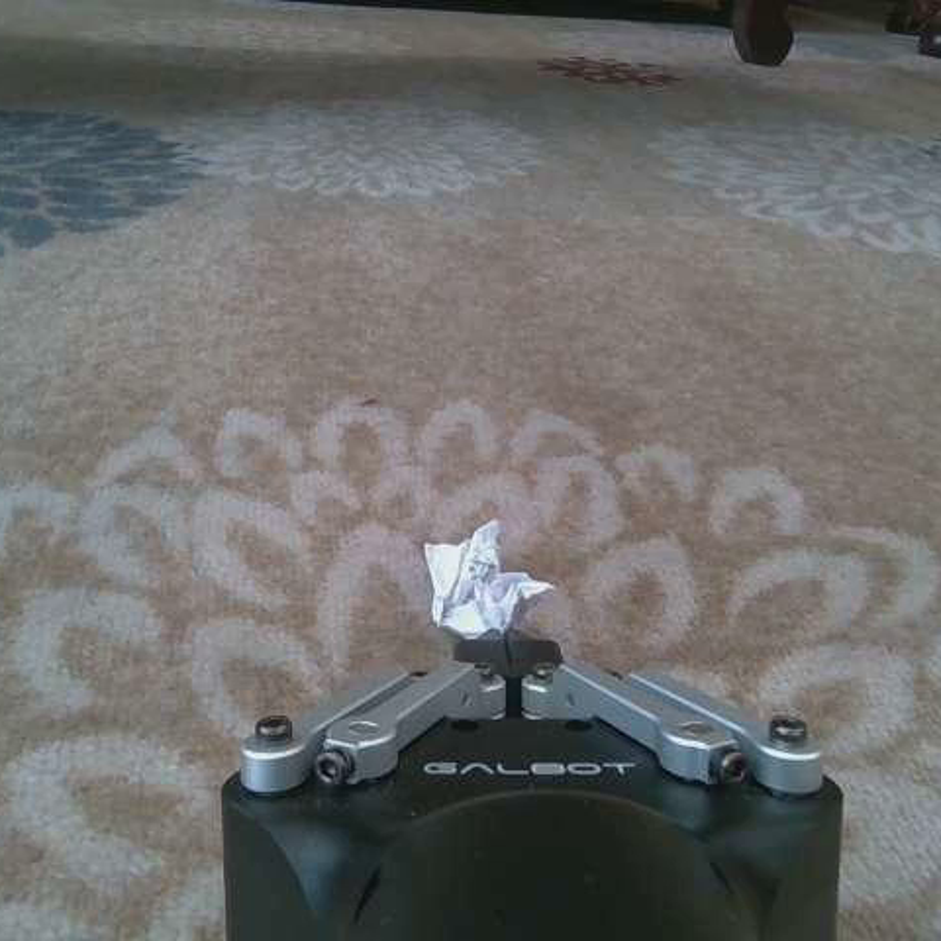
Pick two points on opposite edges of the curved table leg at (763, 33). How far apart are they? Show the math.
Physical span ≈ 9.2 cm
Edges: (734, 33), (792, 33)
Apparent span = 792 - 734 = 58 px
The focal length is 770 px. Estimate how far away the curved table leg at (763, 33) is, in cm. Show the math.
Depth = focal length · physical span / apparent span = 770 · 9.2 / 58 = 122.1 cm
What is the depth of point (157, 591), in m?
0.246
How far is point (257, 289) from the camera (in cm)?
43.0
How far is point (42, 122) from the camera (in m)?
0.671
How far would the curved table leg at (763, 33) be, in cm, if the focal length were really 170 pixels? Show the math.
Depth = focal length · physical span / apparent span = 170 · 9.2 / 58 = 27.0 cm
